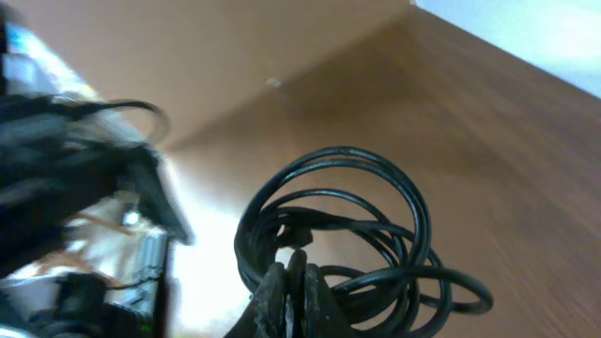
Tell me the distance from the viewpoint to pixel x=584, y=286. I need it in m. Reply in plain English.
Looking through the camera, pixel x=584, y=286 is about 0.301 m away.
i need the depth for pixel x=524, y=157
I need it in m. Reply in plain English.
The distance between the lens and pixel x=524, y=157 is 0.410 m.
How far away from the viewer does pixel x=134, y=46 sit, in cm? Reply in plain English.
The distance from the camera to pixel x=134, y=46 is 71.6 cm.
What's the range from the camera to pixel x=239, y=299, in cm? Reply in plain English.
Looking through the camera, pixel x=239, y=299 is about 46.3 cm away.
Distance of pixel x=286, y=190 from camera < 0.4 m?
no
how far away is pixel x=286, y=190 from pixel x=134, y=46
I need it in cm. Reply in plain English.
The distance of pixel x=134, y=46 from pixel x=286, y=190 is about 51.3 cm.
